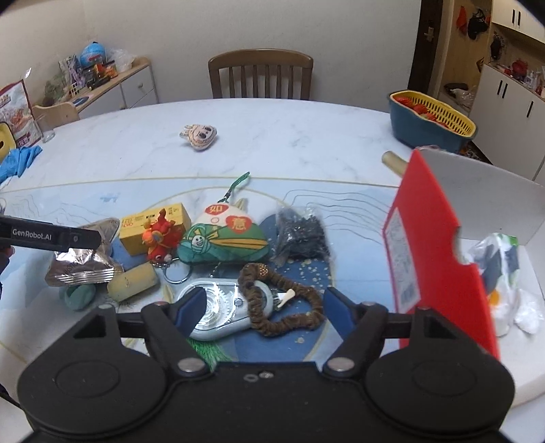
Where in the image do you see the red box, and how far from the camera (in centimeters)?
(439, 252), 14.6 centimeters

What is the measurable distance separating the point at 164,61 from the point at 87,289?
1228 millimetres

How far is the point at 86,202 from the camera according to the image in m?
0.313

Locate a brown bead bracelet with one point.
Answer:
[283, 300]

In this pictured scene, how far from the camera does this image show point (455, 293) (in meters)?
0.121

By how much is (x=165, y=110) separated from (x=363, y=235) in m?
0.512

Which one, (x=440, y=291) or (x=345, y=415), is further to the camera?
(x=440, y=291)

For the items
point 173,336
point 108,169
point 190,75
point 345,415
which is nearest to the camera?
point 345,415

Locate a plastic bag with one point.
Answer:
(501,259)

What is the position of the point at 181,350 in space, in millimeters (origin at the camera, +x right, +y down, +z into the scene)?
(-23, 32, 62)

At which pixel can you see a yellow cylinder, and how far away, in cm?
[133, 281], 21.1 cm

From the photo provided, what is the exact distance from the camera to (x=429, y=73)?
207.0cm

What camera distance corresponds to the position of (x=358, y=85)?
104.7 centimetres

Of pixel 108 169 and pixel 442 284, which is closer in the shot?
pixel 442 284

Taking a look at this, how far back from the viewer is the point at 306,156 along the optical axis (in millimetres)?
366

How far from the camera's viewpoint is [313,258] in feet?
0.818

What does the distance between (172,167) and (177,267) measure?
0.598 feet

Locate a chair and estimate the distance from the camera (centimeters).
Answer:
(261, 58), 92.1 centimeters

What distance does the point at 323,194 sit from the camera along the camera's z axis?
1.020 ft

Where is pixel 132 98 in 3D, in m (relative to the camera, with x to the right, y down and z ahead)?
(-0.590, -0.586, 0.887)

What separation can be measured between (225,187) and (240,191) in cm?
2.2

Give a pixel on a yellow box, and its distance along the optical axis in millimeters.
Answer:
(132, 234), 229 millimeters

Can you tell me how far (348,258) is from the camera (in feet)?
0.814
